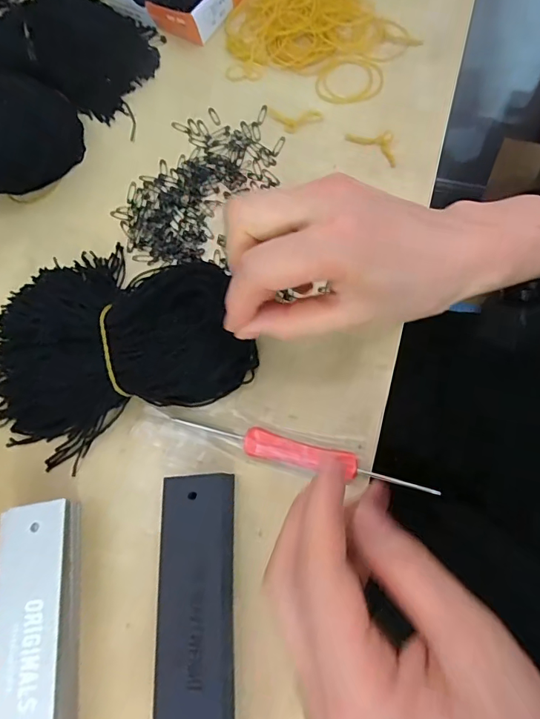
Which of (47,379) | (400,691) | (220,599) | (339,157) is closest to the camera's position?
(400,691)

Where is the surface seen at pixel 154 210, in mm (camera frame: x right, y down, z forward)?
(-83, -112, 338)

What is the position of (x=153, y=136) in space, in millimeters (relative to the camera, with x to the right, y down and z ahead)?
(-91, -179, 359)

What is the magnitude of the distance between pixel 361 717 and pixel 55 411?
0.728ft

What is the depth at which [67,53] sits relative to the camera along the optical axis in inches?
14.20

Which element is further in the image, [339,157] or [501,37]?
[501,37]

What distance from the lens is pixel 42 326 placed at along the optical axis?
0.923ft

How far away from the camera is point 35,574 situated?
26.5 cm

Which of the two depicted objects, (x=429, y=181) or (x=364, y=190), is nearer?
(x=364, y=190)

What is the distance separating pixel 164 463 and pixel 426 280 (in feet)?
0.606

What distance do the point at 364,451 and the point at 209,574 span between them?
0.327ft

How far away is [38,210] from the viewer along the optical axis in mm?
357

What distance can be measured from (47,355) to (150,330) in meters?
0.065

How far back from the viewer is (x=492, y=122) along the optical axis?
839 mm

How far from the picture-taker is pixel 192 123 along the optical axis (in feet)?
1.166

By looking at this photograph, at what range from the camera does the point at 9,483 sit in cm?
30.4

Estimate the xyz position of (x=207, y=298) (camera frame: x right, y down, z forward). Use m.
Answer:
(-0.033, -0.036, 0.258)

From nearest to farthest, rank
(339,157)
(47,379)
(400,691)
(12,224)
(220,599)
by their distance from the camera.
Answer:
1. (400,691)
2. (220,599)
3. (47,379)
4. (339,157)
5. (12,224)

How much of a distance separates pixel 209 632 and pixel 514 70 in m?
0.928

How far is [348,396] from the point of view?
280mm

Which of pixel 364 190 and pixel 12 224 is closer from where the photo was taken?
pixel 364 190

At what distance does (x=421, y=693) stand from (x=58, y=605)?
0.184 m

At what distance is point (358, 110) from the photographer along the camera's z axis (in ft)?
1.079
